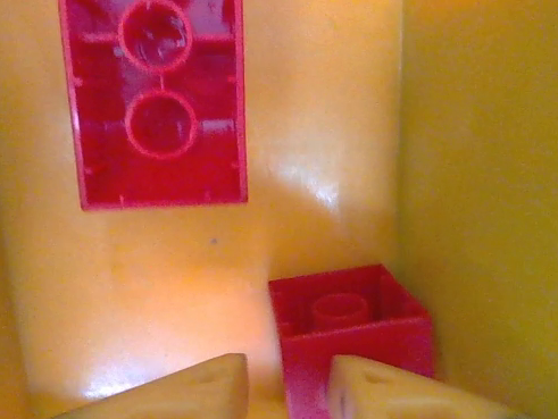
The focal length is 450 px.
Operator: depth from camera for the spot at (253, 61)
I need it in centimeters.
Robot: The spot at (253, 61) lies at roughly 10.5 centimeters from the camera.
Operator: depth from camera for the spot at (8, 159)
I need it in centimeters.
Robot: The spot at (8, 159) lies at roughly 10.5 centimeters from the camera.
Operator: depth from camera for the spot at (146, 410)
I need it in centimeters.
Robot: The spot at (146, 410) lies at roughly 7.0 centimeters from the camera.
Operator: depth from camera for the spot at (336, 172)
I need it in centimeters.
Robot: The spot at (336, 172) lies at roughly 11.3 centimeters from the camera.
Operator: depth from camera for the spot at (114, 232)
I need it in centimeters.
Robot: The spot at (114, 232) lies at roughly 11.1 centimeters from the camera.
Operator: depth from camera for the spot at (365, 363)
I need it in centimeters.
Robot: The spot at (365, 363) lies at roughly 8.3 centimeters from the camera.
